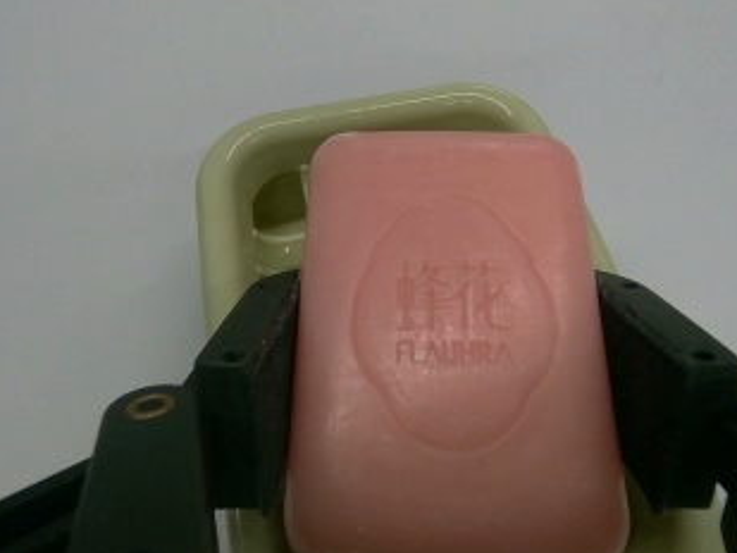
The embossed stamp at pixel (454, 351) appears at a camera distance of 7 cm.
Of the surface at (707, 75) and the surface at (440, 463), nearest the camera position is the surface at (440, 463).
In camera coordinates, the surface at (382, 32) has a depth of 18 cm.
